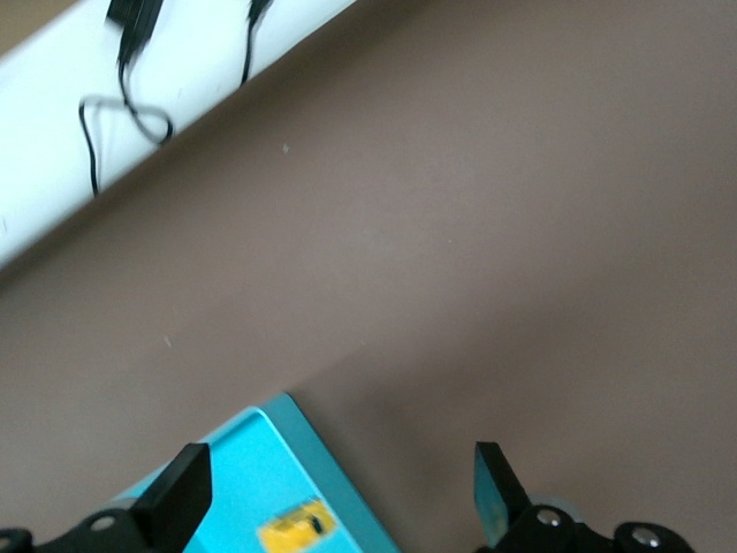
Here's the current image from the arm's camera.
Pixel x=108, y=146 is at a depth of 22.7 in.
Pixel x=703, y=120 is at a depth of 19.8 in.
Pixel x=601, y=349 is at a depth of 20.8 in.
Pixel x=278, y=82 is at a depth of 21.9 in.
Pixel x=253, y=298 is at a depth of 22.6 in.
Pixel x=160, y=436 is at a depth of 23.6 in.
